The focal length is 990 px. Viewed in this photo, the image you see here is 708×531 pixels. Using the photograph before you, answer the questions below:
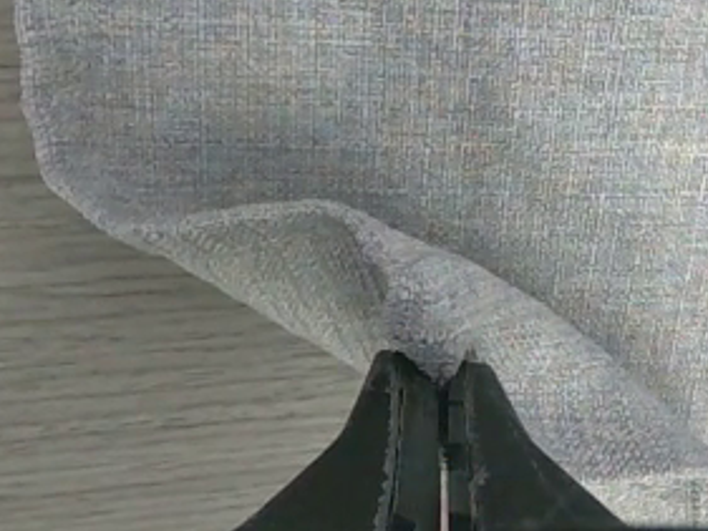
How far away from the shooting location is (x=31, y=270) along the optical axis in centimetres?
17.1

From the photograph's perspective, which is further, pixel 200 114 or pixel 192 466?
pixel 192 466

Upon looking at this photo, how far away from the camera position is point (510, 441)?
0.348 ft

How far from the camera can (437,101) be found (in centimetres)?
16.5

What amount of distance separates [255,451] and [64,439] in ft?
0.112

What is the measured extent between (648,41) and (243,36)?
0.067m

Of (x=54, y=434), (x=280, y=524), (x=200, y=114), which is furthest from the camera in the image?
(x=54, y=434)

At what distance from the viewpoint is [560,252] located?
17.8cm

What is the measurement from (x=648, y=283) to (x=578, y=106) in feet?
0.125

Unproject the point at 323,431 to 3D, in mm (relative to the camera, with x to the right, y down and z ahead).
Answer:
(-5, 31, 188)

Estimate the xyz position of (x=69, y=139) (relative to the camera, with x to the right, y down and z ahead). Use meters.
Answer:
(-0.045, -0.020, 0.163)

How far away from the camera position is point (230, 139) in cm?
16.5

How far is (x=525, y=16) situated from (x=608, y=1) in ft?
0.047

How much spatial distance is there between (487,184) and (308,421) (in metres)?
0.056

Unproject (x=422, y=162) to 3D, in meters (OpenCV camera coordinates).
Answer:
(0.012, -0.018, 0.169)

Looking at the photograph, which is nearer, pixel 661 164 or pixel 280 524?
pixel 280 524

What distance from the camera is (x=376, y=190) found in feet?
0.559

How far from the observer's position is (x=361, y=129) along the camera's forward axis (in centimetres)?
16.6

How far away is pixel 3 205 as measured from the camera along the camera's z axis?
167mm

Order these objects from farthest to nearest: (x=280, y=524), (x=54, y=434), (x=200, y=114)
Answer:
(x=54, y=434), (x=200, y=114), (x=280, y=524)

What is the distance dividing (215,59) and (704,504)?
12.6cm

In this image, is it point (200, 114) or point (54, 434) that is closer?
point (200, 114)

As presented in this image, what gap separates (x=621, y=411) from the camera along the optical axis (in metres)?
0.171
